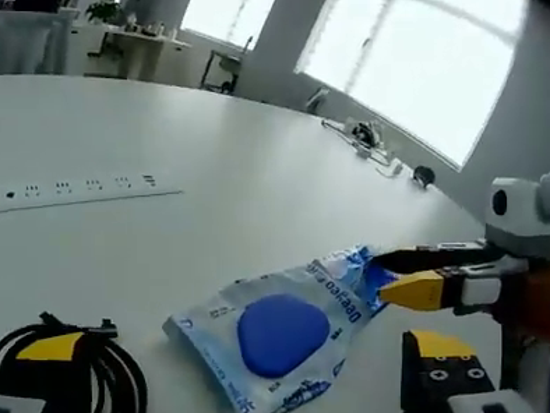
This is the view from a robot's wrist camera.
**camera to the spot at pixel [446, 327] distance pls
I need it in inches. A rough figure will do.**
Along the camera's viewing axis, the spot at pixel [446, 327] is 16 inches out.

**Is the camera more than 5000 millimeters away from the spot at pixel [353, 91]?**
No.

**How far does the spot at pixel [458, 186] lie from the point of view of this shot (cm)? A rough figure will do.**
The range from the camera to the spot at pixel [458, 186] is 189 centimeters.

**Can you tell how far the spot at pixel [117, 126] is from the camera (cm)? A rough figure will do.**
Measured from the camera, the spot at pixel [117, 126] is 49 centimeters away.

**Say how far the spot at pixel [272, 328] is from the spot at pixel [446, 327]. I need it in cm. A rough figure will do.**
Between the spot at pixel [272, 328] and the spot at pixel [446, 327], the distance is 33 centimeters.

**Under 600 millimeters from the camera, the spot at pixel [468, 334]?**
Yes.

